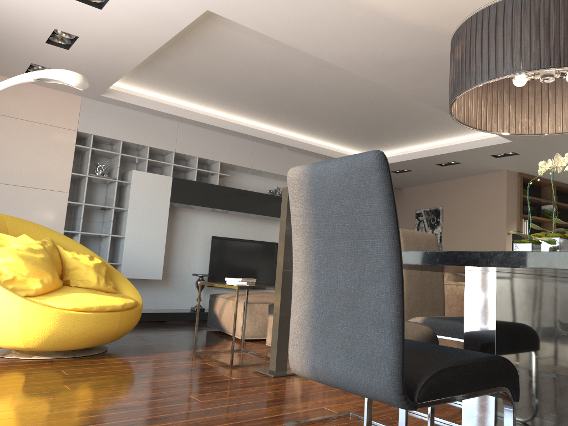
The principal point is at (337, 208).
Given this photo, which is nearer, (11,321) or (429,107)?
(11,321)

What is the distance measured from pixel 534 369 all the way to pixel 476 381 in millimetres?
631

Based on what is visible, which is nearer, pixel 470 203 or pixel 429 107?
pixel 429 107

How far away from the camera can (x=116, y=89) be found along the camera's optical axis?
566 centimetres

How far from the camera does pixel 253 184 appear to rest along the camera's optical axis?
7.36m

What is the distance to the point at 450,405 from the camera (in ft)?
8.84

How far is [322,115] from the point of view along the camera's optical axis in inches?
246

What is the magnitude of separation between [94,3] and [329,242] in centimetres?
331

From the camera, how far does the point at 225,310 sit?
4.93 m

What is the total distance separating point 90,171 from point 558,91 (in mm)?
5500

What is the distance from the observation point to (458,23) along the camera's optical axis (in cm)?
348

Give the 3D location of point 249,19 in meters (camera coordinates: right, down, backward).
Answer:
(-0.64, -1.39, -3.58)

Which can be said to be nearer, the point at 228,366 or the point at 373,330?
the point at 373,330

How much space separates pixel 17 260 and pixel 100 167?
291 centimetres

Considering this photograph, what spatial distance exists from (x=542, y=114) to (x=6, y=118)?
17.0 feet

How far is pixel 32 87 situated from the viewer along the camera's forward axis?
518cm

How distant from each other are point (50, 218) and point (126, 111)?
150 centimetres

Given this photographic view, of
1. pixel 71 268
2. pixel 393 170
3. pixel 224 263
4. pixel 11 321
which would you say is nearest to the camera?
pixel 11 321

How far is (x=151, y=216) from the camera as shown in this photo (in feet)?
19.5

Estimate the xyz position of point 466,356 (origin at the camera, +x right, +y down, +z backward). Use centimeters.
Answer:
(33, 38, -125)

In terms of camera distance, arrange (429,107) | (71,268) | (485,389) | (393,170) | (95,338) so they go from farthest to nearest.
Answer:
(393,170), (429,107), (71,268), (95,338), (485,389)

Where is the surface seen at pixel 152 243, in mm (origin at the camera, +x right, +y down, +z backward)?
(-2247, 425, -5913)

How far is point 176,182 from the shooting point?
6165 mm
